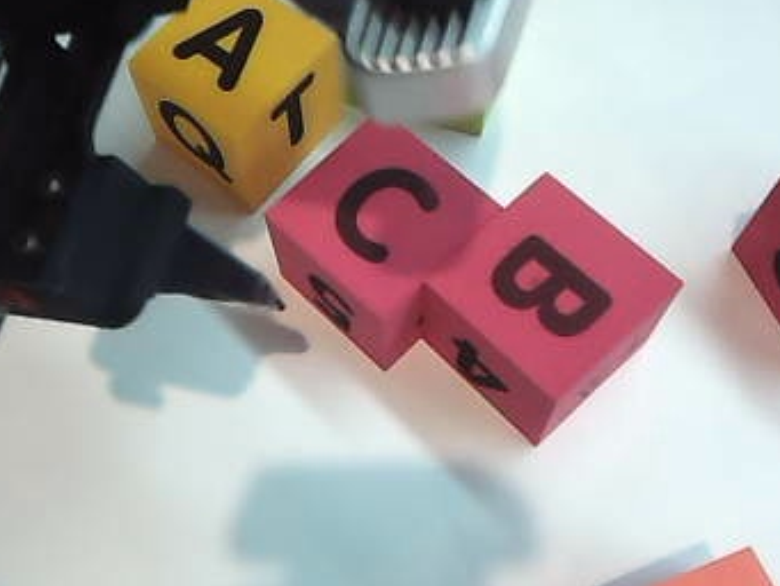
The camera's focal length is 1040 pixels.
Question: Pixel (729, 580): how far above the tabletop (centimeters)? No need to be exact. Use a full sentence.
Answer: Relative to the tabletop, the height of pixel (729, 580) is 5 centimeters.

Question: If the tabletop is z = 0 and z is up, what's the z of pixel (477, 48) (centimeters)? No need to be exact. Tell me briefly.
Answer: Pixel (477, 48) is 21 centimeters above the tabletop.

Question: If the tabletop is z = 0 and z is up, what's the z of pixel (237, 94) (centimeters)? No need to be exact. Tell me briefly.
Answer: Pixel (237, 94) is 5 centimeters above the tabletop.

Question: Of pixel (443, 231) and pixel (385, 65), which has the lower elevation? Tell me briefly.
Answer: The one that's lower is pixel (443, 231).

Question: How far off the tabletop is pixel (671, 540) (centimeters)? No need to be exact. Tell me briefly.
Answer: Pixel (671, 540) is 0 centimeters above the tabletop.

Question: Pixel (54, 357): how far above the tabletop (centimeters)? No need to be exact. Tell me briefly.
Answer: Measured up from the tabletop, pixel (54, 357) is at 0 centimeters.

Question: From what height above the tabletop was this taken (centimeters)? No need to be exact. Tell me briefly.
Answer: The lens's height over the tabletop is 33 centimeters.

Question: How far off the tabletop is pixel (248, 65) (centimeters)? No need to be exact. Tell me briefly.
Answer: Pixel (248, 65) is 5 centimeters above the tabletop.

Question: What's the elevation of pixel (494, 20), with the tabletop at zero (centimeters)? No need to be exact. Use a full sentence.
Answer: Relative to the tabletop, the height of pixel (494, 20) is 21 centimeters.

